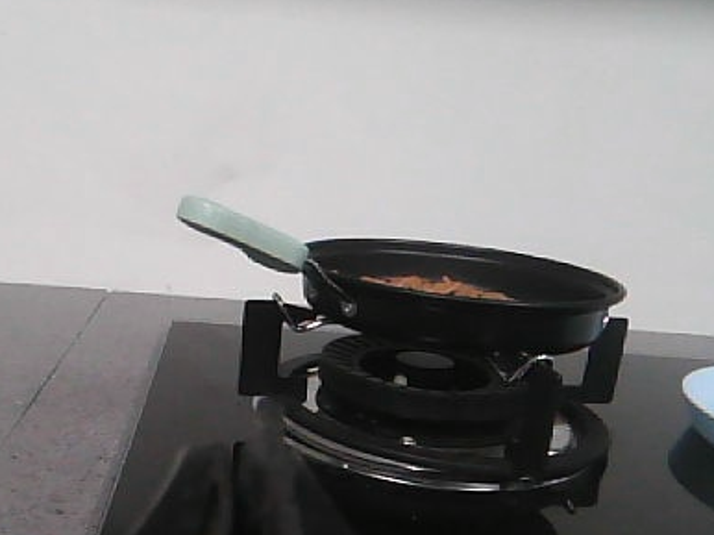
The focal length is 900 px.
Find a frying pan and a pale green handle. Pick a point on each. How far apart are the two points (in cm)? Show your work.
Frying pan: pixel (553, 313), depth ≈ 39.2 cm
Pale green handle: pixel (274, 248), depth ≈ 39.0 cm
Difference across the image ≈ 12.3 cm
Depth difference = 39.2 − 39.0 = 0.2 cm
Distance = √(difference across the image² + depth difference²) = √(12.3² + 0.2²) = 12.3 cm
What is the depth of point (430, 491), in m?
0.400
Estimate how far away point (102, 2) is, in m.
0.693
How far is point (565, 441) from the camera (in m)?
0.453
